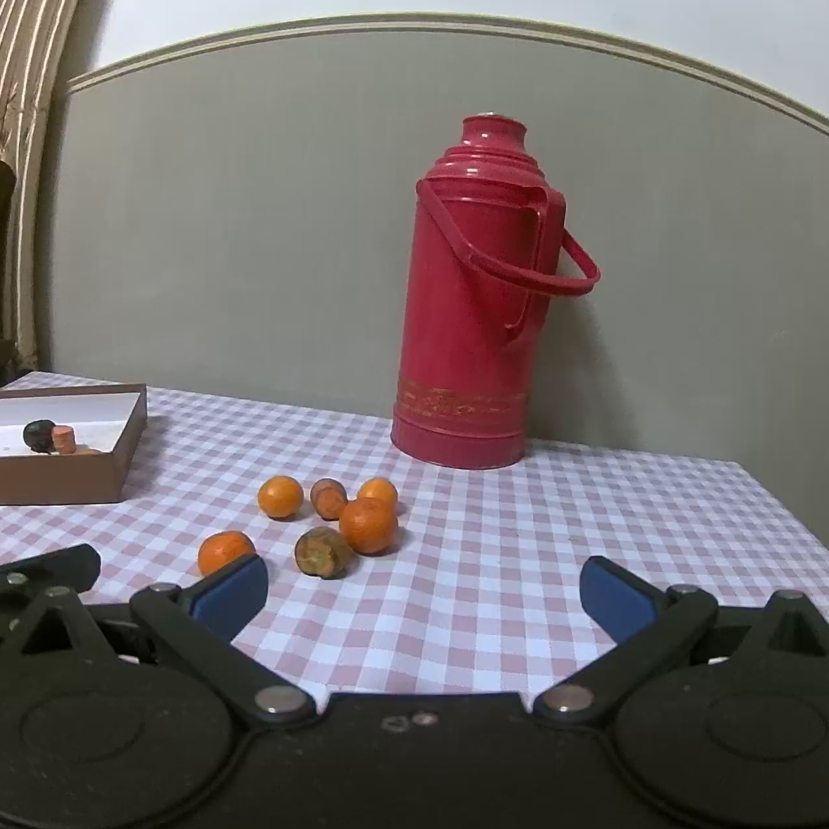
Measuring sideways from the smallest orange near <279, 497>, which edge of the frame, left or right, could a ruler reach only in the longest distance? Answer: right
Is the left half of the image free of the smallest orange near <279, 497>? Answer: no
